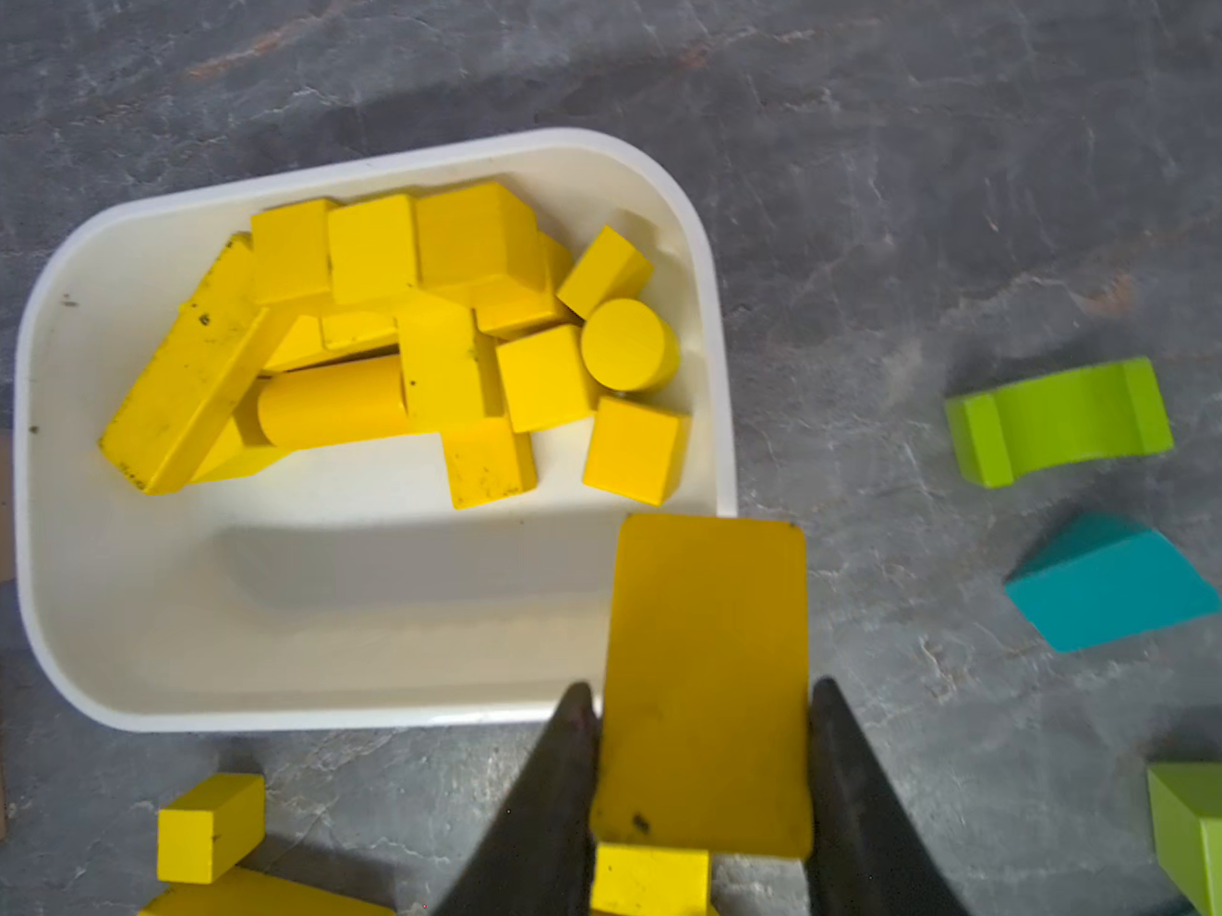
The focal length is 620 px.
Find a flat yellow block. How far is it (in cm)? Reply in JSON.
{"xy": [707, 598], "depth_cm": 9.2}
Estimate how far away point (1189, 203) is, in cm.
22.5
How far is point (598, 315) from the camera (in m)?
0.22
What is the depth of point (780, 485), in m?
0.24
